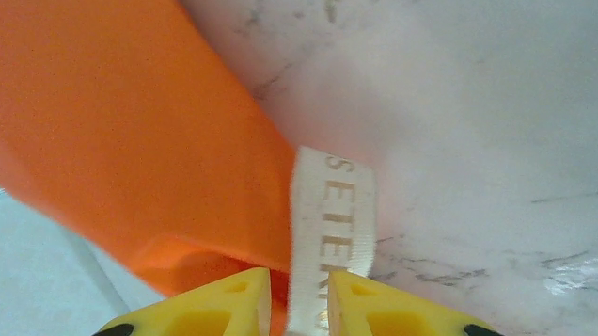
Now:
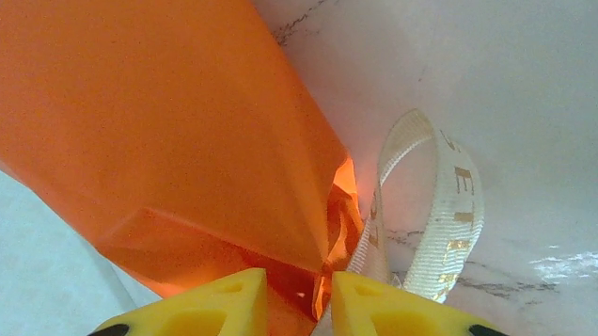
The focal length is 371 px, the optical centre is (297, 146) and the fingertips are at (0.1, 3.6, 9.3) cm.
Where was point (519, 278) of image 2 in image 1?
[460, 268]
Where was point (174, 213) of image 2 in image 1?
[183, 235]
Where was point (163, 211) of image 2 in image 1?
[174, 234]
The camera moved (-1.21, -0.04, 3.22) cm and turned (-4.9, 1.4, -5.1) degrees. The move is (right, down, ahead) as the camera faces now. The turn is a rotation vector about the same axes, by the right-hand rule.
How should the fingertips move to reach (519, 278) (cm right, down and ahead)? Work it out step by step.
Match in image 1: (460, 268)
Lens distortion: small
Corrected for the turn = (460, 268) rotated by (4.9, -1.4, 5.1) degrees = (436, 246)
Disparity in x = 436 - 519 = -83 px
Pixels from centre = 436 - 297 = 139 px
Depth = (focal length · move right - pixels from centre · move ahead) / disparity = (371 · (-1.21) - 139 · 3.22) / (-83) = (-448.91 - 447.58) / (-83) = -896.49 / (-83) = 10.8 cm
Right of the camera = (x - centre x) · depth / focal length = (519 - 297) · 10.8 / 371 = 6.5 cm
Down from the camera = (y - centre y) · depth / focal length = (278 - 146) · 10.8 / 371 = 3.8 cm
From the fingertips = (right, down, depth) - fingertips = (6.5, 3.8, 10.8) - (0.1, 3.6, 9.3) = (6.4, 0.2, 1.5) cm
Is that point where the fingertips would close? no
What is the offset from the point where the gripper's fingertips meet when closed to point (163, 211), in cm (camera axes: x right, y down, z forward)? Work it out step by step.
Match in image 1: (174, 234)
Lens distortion: small, but there's too little parallax to triangulate reliably
Depth by eye ≈ 9.6 cm
Right of the camera = (x - centre x) · depth / focal length = (163 - 297) · 9.6 / 371 = -3.5 cm
Down from the camera = (y - centre y) · depth / focal length = (211 - 146) · 9.6 / 371 = 1.7 cm
From the fingertips = (right, down, depth) - fingertips = (-3.5, 1.7, 9.6) - (0.1, 3.6, 9.3) = (-3.6, -1.9, 0.3) cm
Is that point where the fingertips would close? maybe
